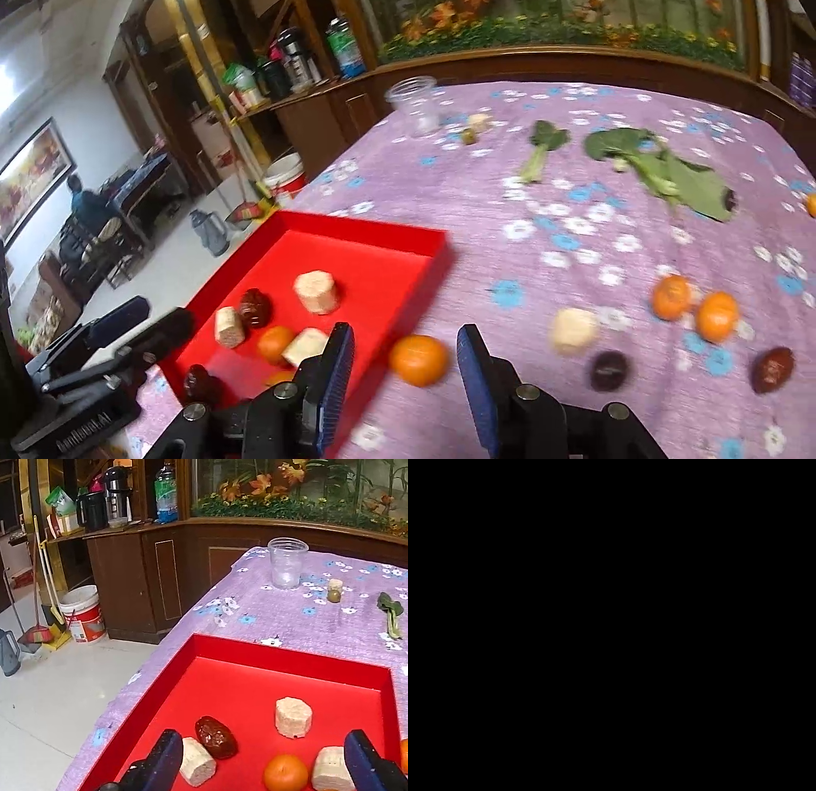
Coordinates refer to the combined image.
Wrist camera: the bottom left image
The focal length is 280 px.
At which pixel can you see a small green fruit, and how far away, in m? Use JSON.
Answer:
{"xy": [333, 595], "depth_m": 0.444}

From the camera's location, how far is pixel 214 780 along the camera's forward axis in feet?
0.652

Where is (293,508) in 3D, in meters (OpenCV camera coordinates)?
(0.426, -0.606, 1.263)

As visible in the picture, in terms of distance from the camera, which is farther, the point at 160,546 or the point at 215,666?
the point at 160,546

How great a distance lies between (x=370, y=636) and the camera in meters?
0.349

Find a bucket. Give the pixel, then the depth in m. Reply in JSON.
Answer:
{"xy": [82, 614], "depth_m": 1.733}

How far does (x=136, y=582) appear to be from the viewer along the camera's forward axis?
1550 mm

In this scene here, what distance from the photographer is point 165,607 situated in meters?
1.649

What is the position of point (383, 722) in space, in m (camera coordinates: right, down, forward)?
(0.175, 0.095, 0.216)

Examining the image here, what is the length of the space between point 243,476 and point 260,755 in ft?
4.576

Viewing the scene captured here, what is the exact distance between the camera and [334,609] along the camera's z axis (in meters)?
0.426

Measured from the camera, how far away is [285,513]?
1280 mm

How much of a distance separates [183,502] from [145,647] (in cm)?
89.4

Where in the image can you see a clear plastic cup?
[286,563]

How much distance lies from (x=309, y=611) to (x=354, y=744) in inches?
14.34

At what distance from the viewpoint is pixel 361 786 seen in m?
0.073

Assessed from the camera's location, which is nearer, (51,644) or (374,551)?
(374,551)

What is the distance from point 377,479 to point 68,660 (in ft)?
6.893

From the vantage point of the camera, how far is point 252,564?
1.985 feet

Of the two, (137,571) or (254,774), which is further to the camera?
(137,571)

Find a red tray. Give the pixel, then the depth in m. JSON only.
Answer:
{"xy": [292, 655], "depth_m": 0.288}
